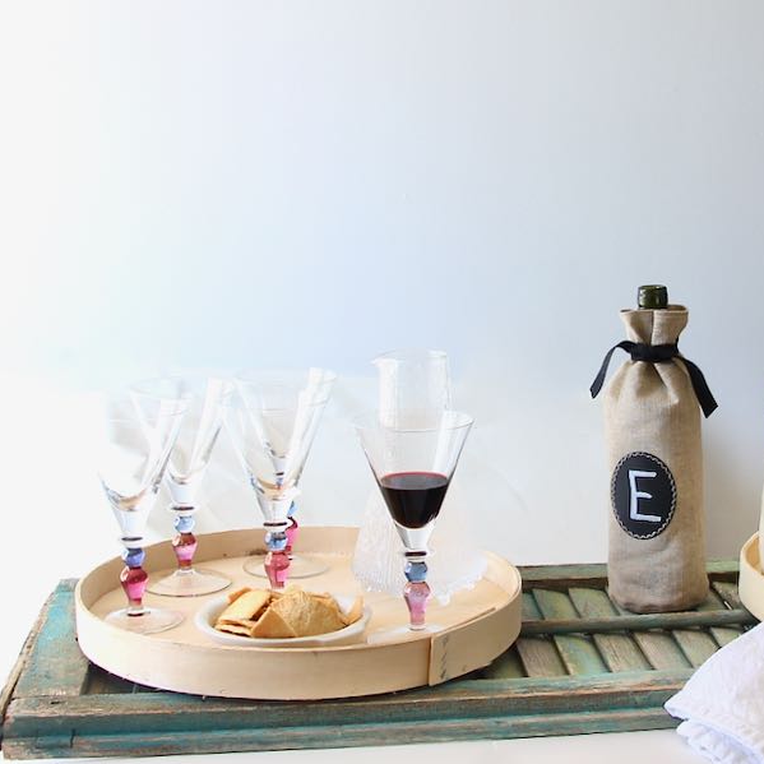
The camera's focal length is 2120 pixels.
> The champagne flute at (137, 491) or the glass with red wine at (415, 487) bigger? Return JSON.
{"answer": "champagne flute"}
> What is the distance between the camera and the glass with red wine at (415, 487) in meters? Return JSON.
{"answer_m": 1.78}
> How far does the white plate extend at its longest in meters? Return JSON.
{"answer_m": 0.15}
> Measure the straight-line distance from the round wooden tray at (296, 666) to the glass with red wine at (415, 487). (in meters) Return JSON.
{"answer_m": 0.18}
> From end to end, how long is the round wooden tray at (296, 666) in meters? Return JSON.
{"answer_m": 0.37}
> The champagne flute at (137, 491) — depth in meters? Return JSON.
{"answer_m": 1.85}
